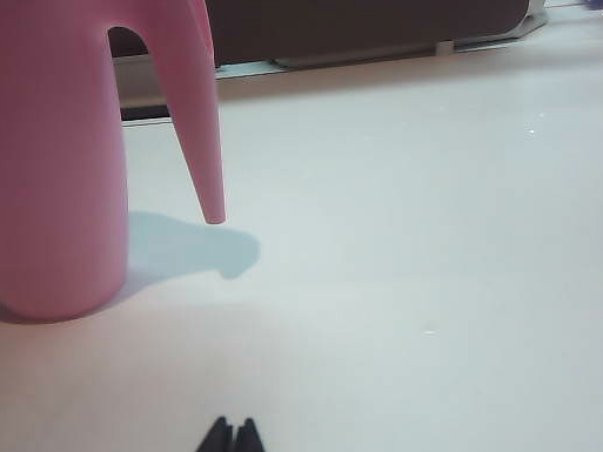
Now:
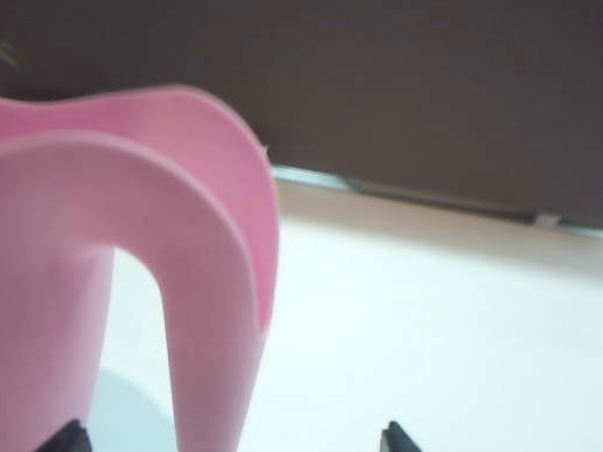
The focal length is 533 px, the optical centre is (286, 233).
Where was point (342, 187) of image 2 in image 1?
[276, 70]
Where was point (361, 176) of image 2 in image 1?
[288, 54]
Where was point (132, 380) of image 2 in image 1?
[151, 210]
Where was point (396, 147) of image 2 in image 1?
[308, 19]
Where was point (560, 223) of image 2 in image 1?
[455, 47]
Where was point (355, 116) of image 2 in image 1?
[268, 1]
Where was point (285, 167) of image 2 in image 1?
[223, 64]
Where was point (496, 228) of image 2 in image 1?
[406, 64]
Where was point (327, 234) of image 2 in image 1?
[271, 102]
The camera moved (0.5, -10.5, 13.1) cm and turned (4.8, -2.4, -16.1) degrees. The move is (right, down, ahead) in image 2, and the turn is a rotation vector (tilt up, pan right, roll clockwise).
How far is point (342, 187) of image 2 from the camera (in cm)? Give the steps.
Same point in image 1: (276, 70)
Lens distortion: small
Without the rotation = (276, 70) rotated by (-4.8, 2.4, 16.1) degrees = (337, 124)
Shift in y = 124 − 187 = -63 px
Pixels from centre = 124 − 233 = -109 px
Depth = (focal length × move down − pixels from centre × move ahead) ÷ shift = (533 × (-10.5) − (-109) × 13.1) ÷ (-63) = (-5596.5 − (-1427.9)) ÷ (-63) = -4168.6 ÷ (-63) = 66.2 cm
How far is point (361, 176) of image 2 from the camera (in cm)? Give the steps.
Same point in image 1: (288, 54)
Lens distortion: small
Without the rotation = (288, 54) rotated by (-4.8, 2.4, 16.1) degrees = (352, 112)
Shift in y = 112 − 176 = -64 px
Pixels from centre = 112 − 233 = -121 px
Depth = (focal length × move down − pixels from centre × move ahead) ÷ shift = (533 × (-10.5) − (-121) × 13.1) ÷ (-64) = (-5596.5 − (-1585.1)) ÷ (-64) = -4011.4 ÷ (-64) = 62.7 cm
